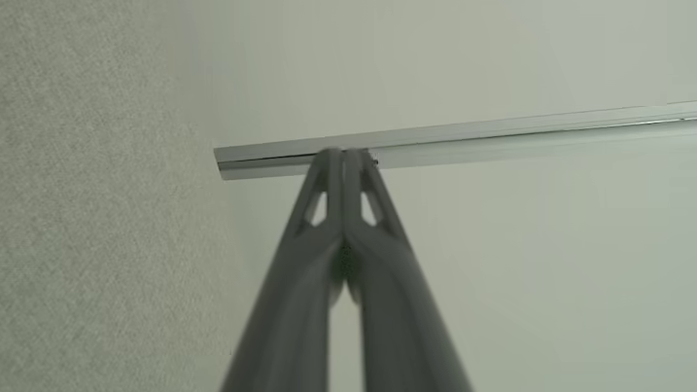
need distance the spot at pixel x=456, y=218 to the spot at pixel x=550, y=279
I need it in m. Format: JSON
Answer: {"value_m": 0.222}
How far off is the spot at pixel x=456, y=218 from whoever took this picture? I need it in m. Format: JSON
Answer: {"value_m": 0.824}
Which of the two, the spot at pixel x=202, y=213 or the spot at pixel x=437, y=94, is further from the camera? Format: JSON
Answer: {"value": "spot at pixel x=437, y=94"}
